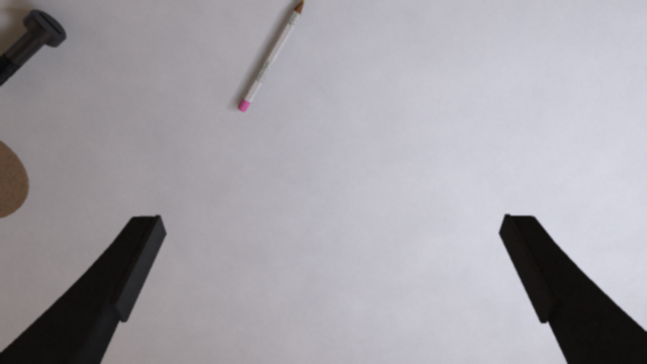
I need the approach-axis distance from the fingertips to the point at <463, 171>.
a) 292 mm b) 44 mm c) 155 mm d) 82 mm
a)
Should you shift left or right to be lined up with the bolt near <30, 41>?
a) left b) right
a)
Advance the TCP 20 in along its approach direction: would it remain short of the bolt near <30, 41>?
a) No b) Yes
a)
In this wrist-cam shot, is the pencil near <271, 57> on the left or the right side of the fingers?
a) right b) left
b)
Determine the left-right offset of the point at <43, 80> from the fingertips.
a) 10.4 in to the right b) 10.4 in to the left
b)
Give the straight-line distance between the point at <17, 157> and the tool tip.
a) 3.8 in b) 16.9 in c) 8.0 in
b)
